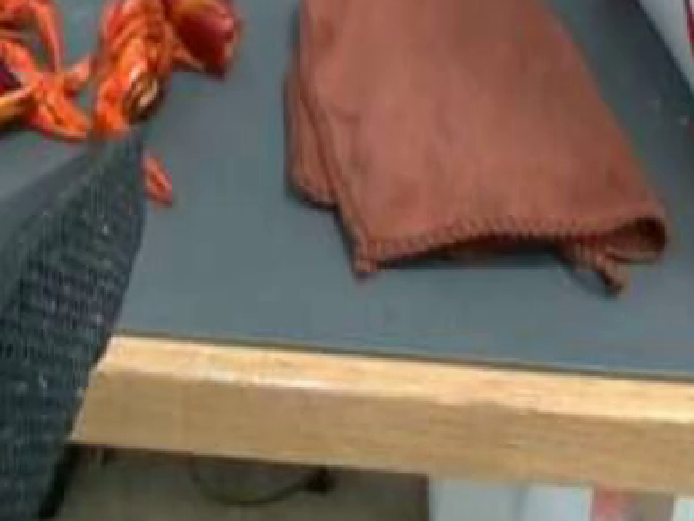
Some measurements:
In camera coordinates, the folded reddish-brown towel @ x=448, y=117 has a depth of 332mm.
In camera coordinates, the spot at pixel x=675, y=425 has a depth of 246mm.
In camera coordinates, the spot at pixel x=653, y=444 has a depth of 250mm.
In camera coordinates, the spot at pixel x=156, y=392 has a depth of 262mm.
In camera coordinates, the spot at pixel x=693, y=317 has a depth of 274mm.
